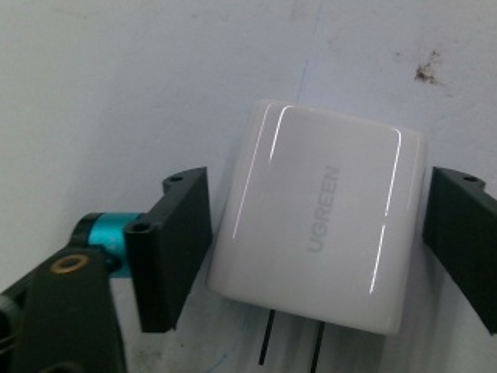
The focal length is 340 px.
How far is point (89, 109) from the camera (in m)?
0.110
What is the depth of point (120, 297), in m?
0.091
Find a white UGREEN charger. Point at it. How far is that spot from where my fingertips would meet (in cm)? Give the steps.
Where the fingertips would meet: pixel (317, 208), depth ≈ 11.4 cm
White UGREEN charger: pixel (309, 260), depth ≈ 7.6 cm
Forward = object depth - fingertip depth = 7.6 - 11.4 = -3.8 cm
Right of the fingertips ≈ -0.5 cm
Down from the fingertips ≈ 0.9 cm
Total distance = √(forward² + right² + down²) = √((-3.8)² + (-0.5)² + 0.9²) = 3.9 cm
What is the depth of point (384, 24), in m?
0.116
